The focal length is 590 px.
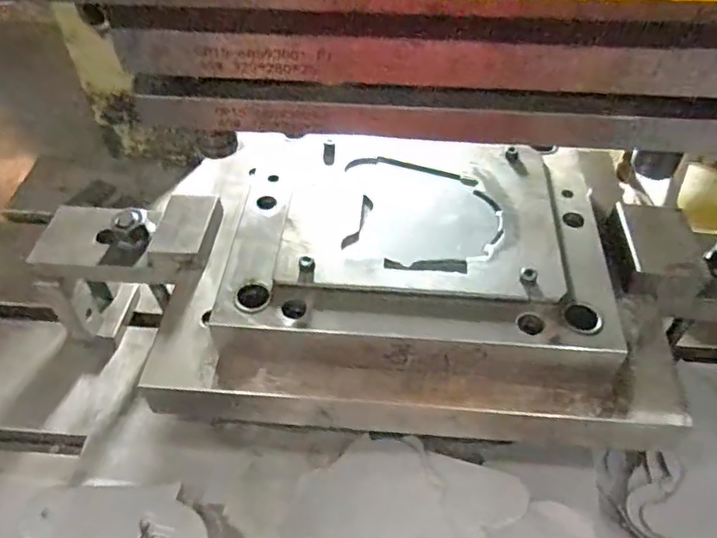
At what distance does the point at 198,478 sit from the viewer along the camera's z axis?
566 mm

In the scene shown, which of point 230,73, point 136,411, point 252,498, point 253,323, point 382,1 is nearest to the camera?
point 382,1

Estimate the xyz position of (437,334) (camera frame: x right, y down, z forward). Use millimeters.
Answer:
(62, 51, 462)

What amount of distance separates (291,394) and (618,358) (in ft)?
0.85

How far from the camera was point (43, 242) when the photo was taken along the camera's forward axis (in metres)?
0.58

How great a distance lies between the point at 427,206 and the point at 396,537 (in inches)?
11.56

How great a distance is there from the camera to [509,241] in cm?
50.5

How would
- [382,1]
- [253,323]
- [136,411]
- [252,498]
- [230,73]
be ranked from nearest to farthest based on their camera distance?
[382,1], [230,73], [253,323], [252,498], [136,411]

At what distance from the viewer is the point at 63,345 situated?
0.67 meters

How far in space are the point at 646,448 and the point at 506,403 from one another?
0.18m

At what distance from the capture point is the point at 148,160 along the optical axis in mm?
878

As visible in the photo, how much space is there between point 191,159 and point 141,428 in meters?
0.43

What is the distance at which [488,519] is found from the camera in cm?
50.4

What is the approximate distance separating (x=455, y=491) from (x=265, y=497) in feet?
0.57

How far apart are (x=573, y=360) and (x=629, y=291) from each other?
0.398 ft

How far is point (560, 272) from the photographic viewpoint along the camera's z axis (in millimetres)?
481

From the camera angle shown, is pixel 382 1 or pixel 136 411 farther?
pixel 136 411

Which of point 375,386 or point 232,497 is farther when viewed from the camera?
point 232,497

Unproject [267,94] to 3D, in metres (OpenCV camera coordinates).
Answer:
(-0.047, -0.090, 0.304)

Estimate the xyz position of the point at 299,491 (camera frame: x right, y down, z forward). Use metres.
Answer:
(-0.055, 0.207, 0.549)

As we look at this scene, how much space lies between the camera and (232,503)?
0.55 metres

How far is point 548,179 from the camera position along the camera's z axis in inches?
21.81

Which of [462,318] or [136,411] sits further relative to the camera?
[136,411]
